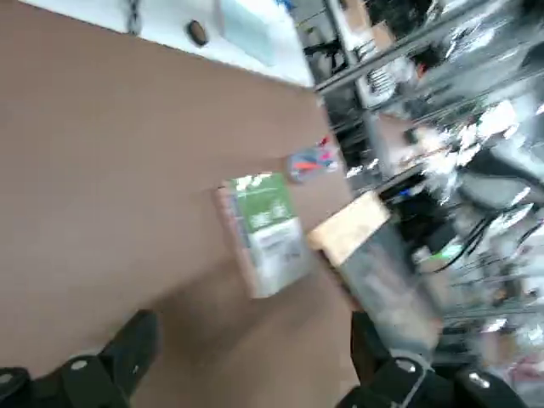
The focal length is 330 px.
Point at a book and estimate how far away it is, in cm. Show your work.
Pixel: (273, 252)
Endpoints: (246, 176), (285, 286)
Size in the image = √((285 - 246)² + (286 - 176)²) = 117 px
Actual size ≈ 23.6 cm
Depth = focal length × actual size / size in the image = 330 × 23.6 / 117 = 66.6 cm
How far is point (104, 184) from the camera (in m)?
0.467
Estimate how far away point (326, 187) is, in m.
1.024
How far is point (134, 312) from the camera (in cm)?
45.4
